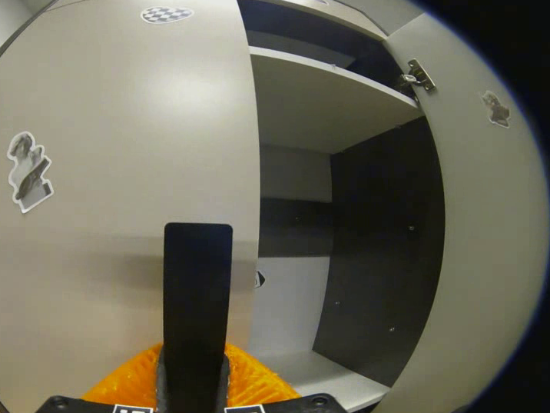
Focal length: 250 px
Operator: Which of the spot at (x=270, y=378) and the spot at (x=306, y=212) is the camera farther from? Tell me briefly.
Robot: The spot at (x=306, y=212) sits farther back.
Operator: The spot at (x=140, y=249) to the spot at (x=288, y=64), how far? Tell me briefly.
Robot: Just about 201 millimeters.
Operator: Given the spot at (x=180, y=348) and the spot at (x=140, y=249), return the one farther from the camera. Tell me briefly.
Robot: The spot at (x=140, y=249) is the more distant one.
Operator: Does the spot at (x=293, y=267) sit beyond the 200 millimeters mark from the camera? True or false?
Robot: true
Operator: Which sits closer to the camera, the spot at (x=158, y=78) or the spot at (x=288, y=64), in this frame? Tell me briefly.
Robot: The spot at (x=158, y=78) is closer.
